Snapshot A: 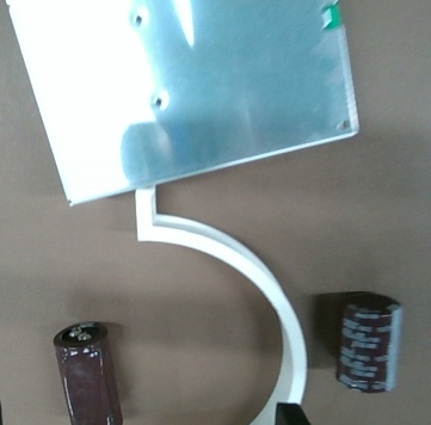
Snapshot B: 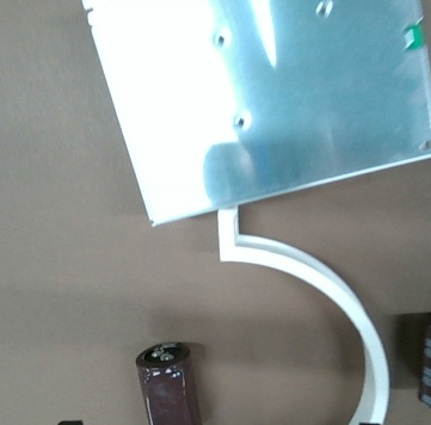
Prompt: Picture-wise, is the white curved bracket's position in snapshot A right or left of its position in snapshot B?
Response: Left

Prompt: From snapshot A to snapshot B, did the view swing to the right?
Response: No

